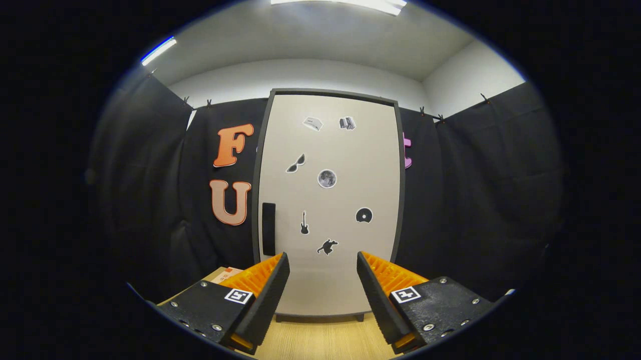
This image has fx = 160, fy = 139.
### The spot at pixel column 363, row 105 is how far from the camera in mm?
359 millimeters

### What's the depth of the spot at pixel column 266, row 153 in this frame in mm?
338 millimeters

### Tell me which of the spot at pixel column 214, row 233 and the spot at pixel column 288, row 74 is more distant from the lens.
the spot at pixel column 288, row 74

